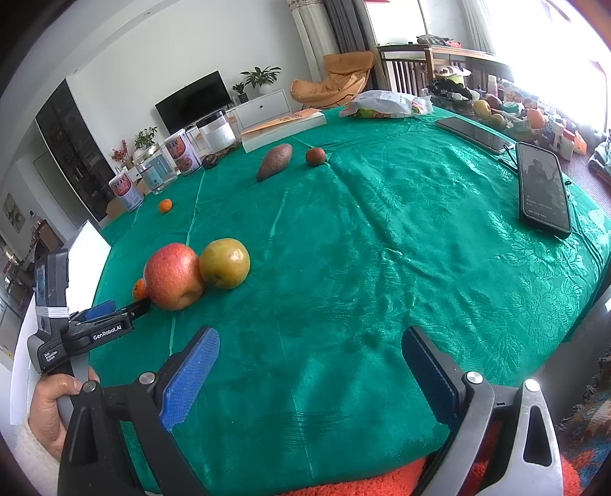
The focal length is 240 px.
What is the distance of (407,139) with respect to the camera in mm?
346

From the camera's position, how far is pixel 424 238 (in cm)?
20.4

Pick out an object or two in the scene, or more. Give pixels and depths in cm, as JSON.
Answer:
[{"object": "small brown fruit", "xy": [316, 157], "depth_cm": 34.2}, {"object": "yellow-green apple", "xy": [225, 263], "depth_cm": 20.4}, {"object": "sweet potato", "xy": [273, 162], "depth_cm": 35.8}]

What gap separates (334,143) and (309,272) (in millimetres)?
294

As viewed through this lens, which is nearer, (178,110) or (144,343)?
(144,343)

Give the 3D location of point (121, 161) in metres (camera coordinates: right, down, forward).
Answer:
(-2.524, -1.340, 2.183)

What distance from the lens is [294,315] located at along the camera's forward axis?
19.1 centimetres

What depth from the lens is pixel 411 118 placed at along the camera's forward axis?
41.0cm

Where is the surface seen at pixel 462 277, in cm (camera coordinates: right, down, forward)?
(12.8, 1.3, 16.7)

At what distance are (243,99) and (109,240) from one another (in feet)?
8.516

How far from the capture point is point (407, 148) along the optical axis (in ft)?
1.062

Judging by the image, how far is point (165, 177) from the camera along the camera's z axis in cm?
52.7

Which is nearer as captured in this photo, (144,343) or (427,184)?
(144,343)

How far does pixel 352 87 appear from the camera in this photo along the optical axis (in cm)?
143.7

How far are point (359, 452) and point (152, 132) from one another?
335.4 centimetres

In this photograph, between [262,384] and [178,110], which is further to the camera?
[178,110]

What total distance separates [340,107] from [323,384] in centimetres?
69.0

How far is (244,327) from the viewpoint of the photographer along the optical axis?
19.7cm
